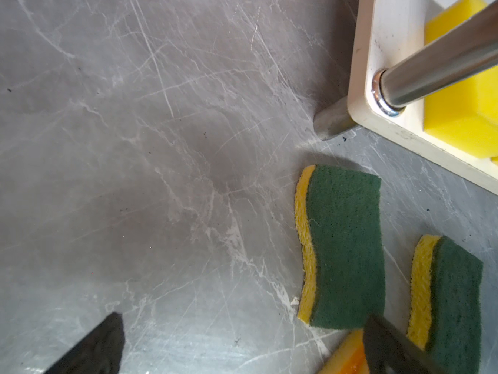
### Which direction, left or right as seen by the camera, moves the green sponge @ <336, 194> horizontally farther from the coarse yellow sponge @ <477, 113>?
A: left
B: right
A

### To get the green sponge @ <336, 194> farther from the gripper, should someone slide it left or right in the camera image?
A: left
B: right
B

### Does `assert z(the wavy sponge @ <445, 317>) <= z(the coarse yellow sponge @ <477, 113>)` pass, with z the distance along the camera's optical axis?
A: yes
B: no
B

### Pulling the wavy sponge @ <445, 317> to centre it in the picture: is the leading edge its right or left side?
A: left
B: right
A

